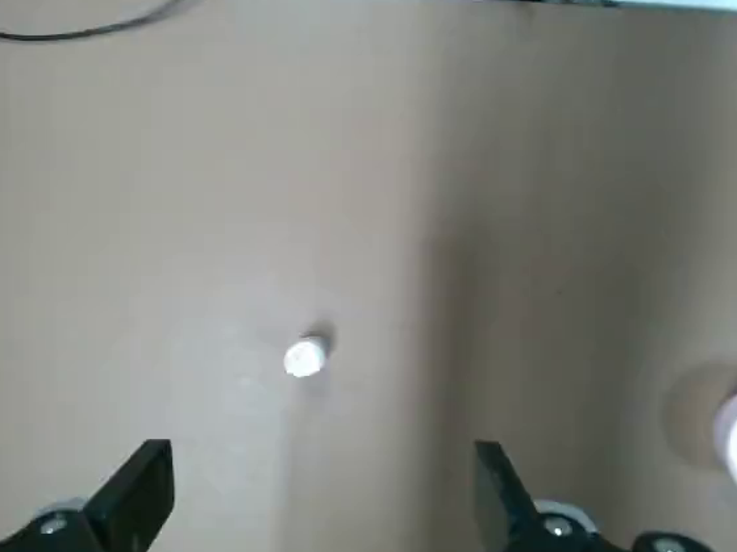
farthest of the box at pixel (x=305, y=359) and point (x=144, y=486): The box at pixel (x=305, y=359)
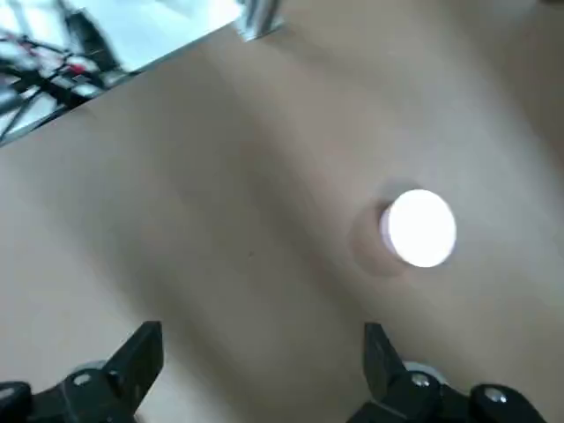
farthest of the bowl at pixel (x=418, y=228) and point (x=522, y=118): Point (x=522, y=118)
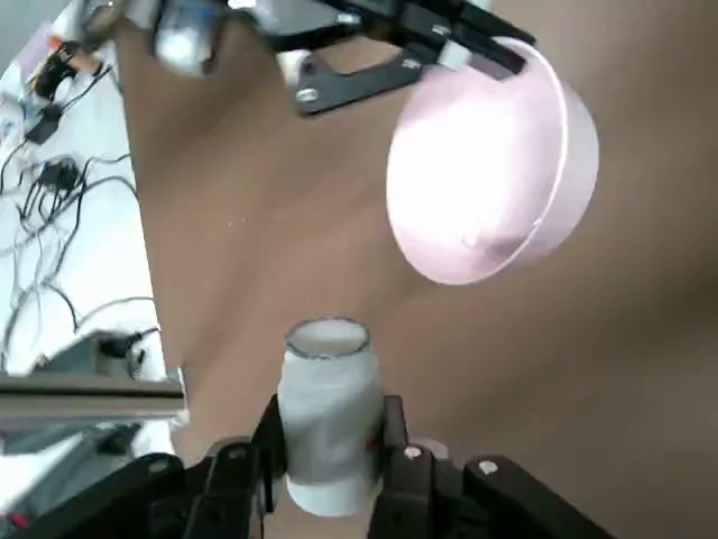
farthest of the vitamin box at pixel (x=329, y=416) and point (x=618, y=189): Point (x=618, y=189)
